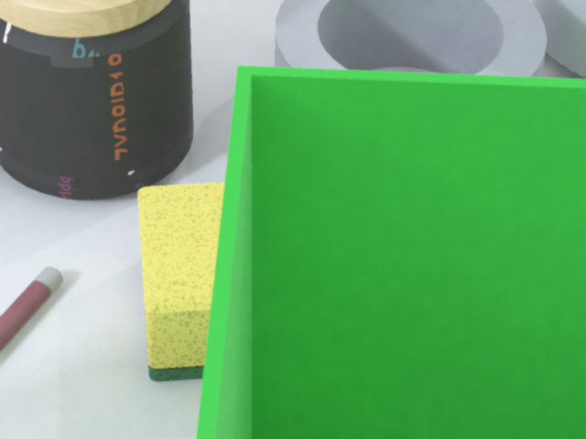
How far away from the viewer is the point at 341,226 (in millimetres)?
498

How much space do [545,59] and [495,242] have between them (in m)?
0.269

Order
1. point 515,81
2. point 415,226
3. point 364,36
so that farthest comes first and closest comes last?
point 364,36 > point 415,226 > point 515,81

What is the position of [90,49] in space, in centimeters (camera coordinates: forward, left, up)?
(62.2, 7.5, 6.3)

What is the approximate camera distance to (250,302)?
1.682 feet

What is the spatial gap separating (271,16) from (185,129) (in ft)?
0.373

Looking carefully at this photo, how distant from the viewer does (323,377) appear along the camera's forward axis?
0.542m

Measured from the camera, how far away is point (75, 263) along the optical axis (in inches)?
25.60

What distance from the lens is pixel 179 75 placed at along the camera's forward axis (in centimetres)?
65.7

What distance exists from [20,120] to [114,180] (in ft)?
0.145

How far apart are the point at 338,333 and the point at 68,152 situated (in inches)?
6.75

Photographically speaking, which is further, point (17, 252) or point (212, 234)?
point (17, 252)

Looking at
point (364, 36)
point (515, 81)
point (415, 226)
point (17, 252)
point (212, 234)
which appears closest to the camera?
point (515, 81)

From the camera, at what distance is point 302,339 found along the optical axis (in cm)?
53.1

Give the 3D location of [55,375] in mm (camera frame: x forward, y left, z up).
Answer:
(607, 85, -56)

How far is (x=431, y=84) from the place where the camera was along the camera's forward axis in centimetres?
46.1

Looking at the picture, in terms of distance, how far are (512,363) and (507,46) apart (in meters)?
0.185

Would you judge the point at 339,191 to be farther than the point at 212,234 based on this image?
No

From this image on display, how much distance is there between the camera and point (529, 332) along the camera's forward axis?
52.5cm

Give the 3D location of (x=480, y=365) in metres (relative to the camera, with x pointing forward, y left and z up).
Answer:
(0.536, -0.059, -0.046)

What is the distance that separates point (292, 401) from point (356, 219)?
0.273ft

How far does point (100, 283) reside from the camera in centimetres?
64.2

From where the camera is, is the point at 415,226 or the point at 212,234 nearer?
the point at 415,226
